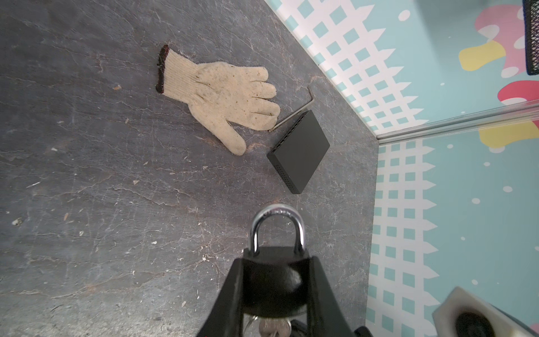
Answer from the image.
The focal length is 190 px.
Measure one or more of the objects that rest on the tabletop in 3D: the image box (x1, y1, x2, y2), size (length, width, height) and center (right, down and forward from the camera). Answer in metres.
1. white work glove: [156, 45, 280, 156]; [0.209, 0.149, 0.016]; [-0.067, -0.099, 0.322] m

